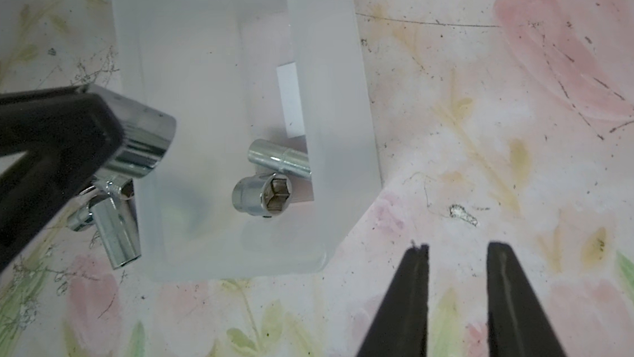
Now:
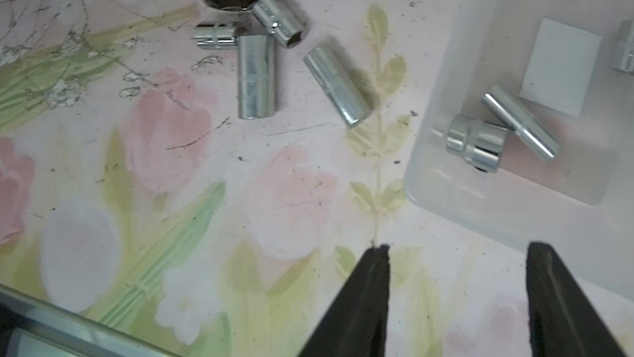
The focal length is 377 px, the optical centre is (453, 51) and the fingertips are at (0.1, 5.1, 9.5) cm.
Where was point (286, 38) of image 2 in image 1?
[120, 191]
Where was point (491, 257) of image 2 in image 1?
[329, 278]
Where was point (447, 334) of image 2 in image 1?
out of view
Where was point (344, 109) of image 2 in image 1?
[171, 222]
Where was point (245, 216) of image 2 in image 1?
[163, 340]
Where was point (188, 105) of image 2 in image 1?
[97, 276]
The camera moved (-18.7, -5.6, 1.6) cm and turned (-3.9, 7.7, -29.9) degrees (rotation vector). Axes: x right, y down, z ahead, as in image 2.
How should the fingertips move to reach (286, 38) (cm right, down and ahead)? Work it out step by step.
Match in image 1: (120, 191)
Lens distortion: small
Without the rotation = (120, 191) rotated by (3.9, -7.7, 29.9) degrees = (-3, -41)
Parallax in x = -3 − 286 = -289 px
Pixels from centre = -3 − 453 = -456 px
Depth = (focal length × move right − pixels from centre × move ahead) / parallax = (377 × (-18.7) − (-456) × 1.6) / (-289) = (-7049.9 − (-729.6)) / (-289) = -6320.3 / (-289) = 21.9 cm
Right of the camera = (x − centre x) × depth / focal length = (286 − 453) × 21.9 / 377 = -9.7 cm
Down from the camera = (y − centre y) × depth / focal length = (38 − 51) × 21.9 / 377 = -0.8 cm
Offset = (right, down, depth) − fingertips = (-9.7, -0.8, 21.9) − (0.1, 5.1, 9.5) = (-9.8, -5.9, 12.4) cm
Between the fingers? no
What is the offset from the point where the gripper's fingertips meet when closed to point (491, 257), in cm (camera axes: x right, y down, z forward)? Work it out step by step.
Match in image 1: (329, 278)
Lens distortion: small
Without the rotation = (329, 278) rotated by (3.9, -7.7, 29.9) degrees = (180, 153)
Parallax in x = 180 − 491 = -311 px
Pixels from centre = 180 − 453 = -273 px
Depth = (focal length × move right − pixels from centre × move ahead) / parallax = (377 × (-18.7) − (-273) × 1.6) / (-311) = (-7049.9 − (-436.8)) / (-311) = -6613.1 / (-311) = 21.3 cm
Right of the camera ≈ 2.2 cm
Down from the camera ≈ 10.9 cm
Offset = (right, down, depth) − fingertips = (2.2, 10.9, 21.3) − (0.1, 5.1, 9.5) = (2.1, 5.8, 11.8) cm
Between the fingers? no
